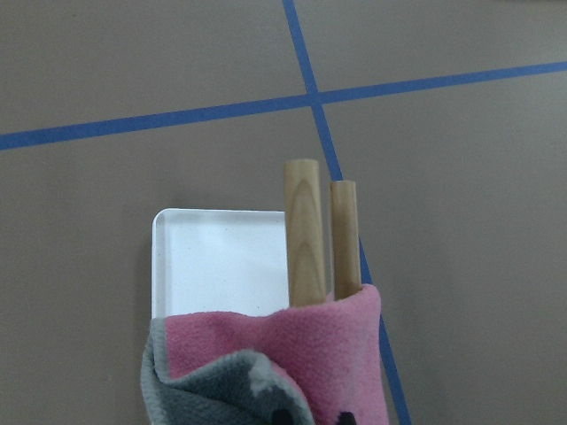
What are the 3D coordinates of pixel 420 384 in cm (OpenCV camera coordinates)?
(10.9, 13.6, 32.9)

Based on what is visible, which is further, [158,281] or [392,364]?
[392,364]

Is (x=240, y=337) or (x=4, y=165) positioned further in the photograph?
(x=4, y=165)

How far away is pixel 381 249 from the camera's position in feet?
1.098

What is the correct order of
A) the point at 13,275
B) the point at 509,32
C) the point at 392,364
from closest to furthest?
the point at 13,275, the point at 392,364, the point at 509,32

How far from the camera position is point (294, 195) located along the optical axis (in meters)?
0.174

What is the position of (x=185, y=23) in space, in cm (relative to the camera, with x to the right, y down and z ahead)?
(-7.4, -14.4, 30.9)

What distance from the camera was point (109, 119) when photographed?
28.0 centimetres

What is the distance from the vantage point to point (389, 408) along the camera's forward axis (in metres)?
0.314

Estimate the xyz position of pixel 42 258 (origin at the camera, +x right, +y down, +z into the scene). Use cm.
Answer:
(-14.9, 2.7, 25.5)

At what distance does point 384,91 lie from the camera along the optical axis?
1.177ft

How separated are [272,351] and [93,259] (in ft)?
0.538

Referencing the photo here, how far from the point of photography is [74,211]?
26.5cm

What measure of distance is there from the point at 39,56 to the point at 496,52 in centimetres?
40.4

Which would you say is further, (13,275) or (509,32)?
(509,32)

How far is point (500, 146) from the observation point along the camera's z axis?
1.294 ft

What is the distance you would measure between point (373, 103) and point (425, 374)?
22.9 cm

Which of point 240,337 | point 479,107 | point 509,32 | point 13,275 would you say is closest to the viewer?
point 240,337

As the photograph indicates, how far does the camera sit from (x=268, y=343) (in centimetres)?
15.4

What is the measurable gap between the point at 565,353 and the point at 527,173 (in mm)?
174

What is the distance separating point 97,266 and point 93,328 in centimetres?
3.9

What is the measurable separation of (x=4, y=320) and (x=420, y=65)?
1.234 feet

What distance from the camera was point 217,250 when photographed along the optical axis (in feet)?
0.947
